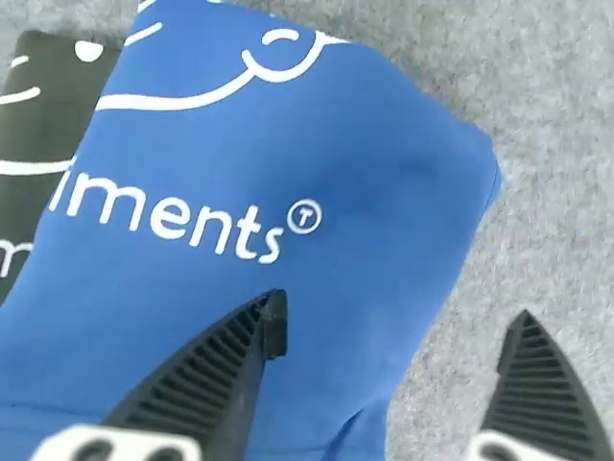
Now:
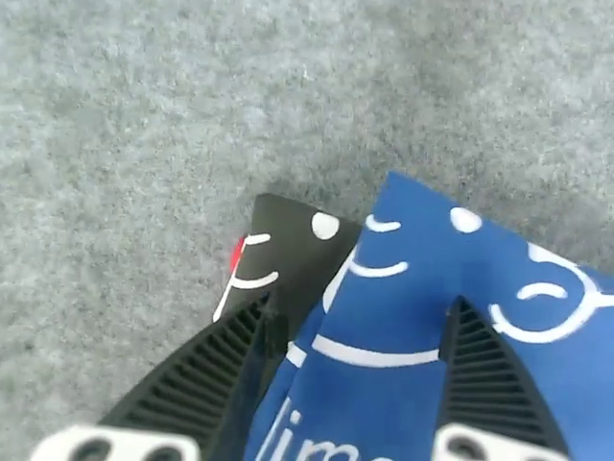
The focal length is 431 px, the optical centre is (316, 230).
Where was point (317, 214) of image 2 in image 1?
[79, 42]
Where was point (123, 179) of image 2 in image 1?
out of view
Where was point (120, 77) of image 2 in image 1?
out of view
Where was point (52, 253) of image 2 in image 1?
out of view
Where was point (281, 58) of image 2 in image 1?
out of view
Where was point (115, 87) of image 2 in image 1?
out of view
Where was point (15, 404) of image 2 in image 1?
out of view
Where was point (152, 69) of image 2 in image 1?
out of view
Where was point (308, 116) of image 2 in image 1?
out of view
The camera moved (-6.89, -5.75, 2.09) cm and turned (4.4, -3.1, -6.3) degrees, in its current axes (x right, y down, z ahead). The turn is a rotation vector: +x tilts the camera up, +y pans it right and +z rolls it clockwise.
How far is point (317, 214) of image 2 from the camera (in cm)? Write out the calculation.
Match in image 1: (79, 42)
Lens distortion: small
Corrected for the turn = (79, 42) rotated by (-4.4, 3.1, 6.3) degrees = (134, 62)
Disparity in x = 134 - 317 = -183 px
Pixels from centre = 134 - 316 = -182 px
Depth = (focal length * move right - pixels from centre * move ahead) / disparity = (431 * (-6.89) - (-182) * 2.09) / (-183) = (-2969.59 - (-380.38)) / (-183) = -2589.21 / (-183) = 14.1 cm
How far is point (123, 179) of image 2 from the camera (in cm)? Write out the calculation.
Match in image 1: out of view, so can't triangulate
Depth: about 15.1 cm
